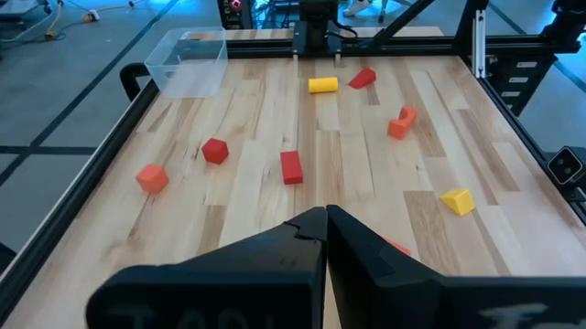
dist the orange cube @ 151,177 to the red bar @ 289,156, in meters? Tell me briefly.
Roughly 0.216 meters.
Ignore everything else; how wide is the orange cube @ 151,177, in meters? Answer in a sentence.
I'd put it at 0.045 meters.
